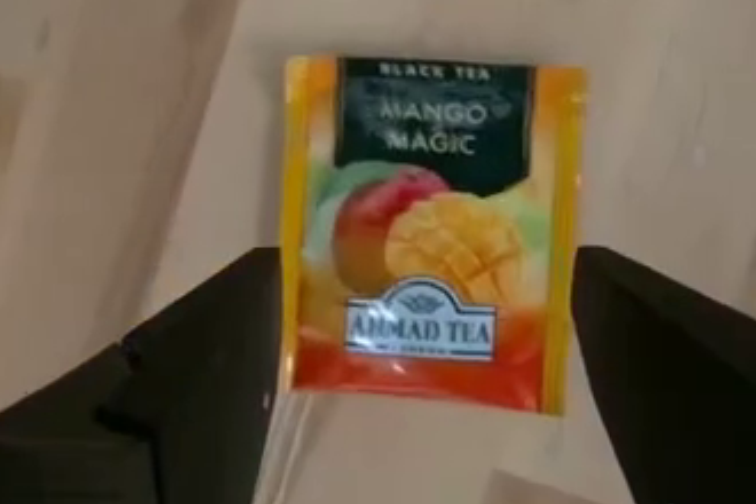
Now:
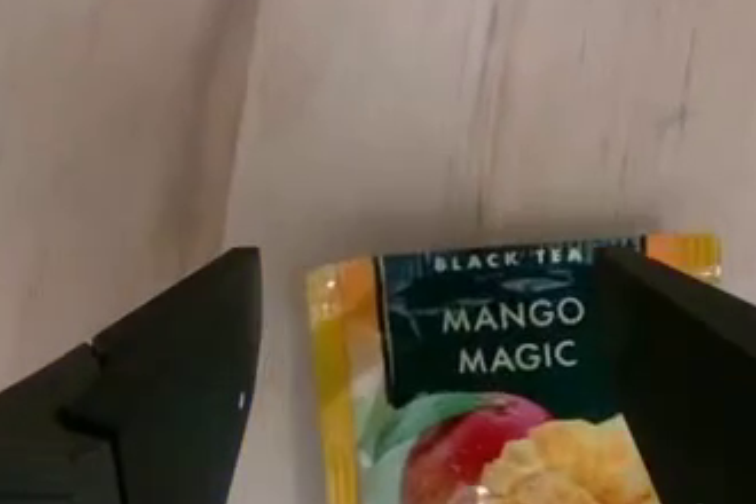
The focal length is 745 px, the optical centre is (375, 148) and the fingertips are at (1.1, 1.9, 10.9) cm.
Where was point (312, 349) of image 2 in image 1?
[284, 118]
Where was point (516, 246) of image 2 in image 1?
[443, 62]
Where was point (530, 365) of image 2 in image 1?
[440, 149]
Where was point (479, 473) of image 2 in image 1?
[391, 222]
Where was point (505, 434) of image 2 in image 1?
[413, 195]
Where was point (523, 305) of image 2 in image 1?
[441, 105]
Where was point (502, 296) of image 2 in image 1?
[427, 97]
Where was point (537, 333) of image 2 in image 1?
[448, 126]
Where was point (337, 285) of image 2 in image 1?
[309, 74]
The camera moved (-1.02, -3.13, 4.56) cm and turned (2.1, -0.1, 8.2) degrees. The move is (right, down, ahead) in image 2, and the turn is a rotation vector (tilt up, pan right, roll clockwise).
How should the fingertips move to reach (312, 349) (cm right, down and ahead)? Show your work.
Match in image 1: (284, 118)
Lens distortion: small
Without the rotation = (284, 118) rotated by (-2.1, 0.1, -8.2) degrees = (284, 158)
Disparity in y = 158 - 349 = -191 px
Pixels from centre = 158 - 148 = 10 px
Depth = (focal length * move down - pixels from centre * move ahead) / disparity = (745 * (-3.13) - 10 * 4.56) / (-191) = (-2331.85 - 45.6) / (-191) = -2377.45 / (-191) = 12.4 cm
Right of the camera = (x - centre x) * depth / focal length = (312 - 375) * 12.4 / 745 = -1.0 cm
Down from the camera = (y - centre y) * depth / focal length = (349 - 148) * 12.4 / 745 = 3.3 cm
From the fingertips = (right, down, depth) - fingertips = (-1.0, 3.3, 12.4) - (1.1, 1.9, 10.9) = (-2.1, 1.4, 1.5) cm
Between the fingers? no
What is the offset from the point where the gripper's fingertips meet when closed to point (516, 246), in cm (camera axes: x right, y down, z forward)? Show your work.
Match in image 1: (443, 62)
Lens distortion: small
Without the rotation = (443, 62) rotated by (-2.1, 0.1, -8.2) degrees = (433, 81)
Disparity in y = 81 - 246 = -165 px
Pixels from centre = 81 - 148 = -67 px
Depth = (focal length * move down - pixels from centre * move ahead) / disparity = (745 * (-3.13) - (-67) * 4.56) / (-165) = (-2331.85 - (-305.52)) / (-165) = -2026.33 / (-165) = 12.3 cm
Right of the camera = (x - centre x) * depth / focal length = (516 - 375) * 12.3 / 745 = 2.3 cm
Down from the camera = (y - centre y) * depth / focal length = (246 - 148) * 12.3 / 745 = 1.6 cm
From the fingertips = (right, down, depth) - fingertips = (2.3, 1.6, 12.3) - (1.1, 1.9, 10.9) = (1.2, -0.3, 1.4) cm
Between the fingers? maybe
